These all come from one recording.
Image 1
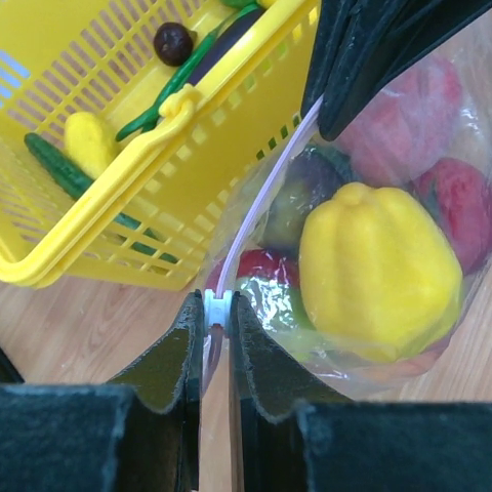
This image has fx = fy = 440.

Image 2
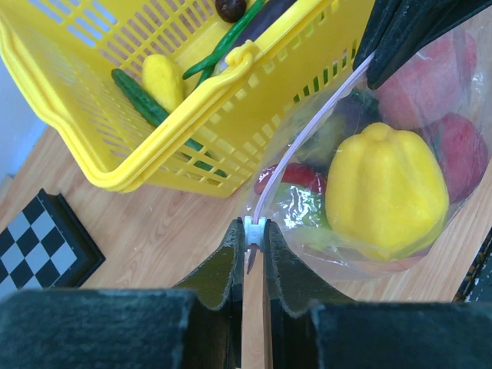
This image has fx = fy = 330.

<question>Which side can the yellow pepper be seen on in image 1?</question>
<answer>right</answer>
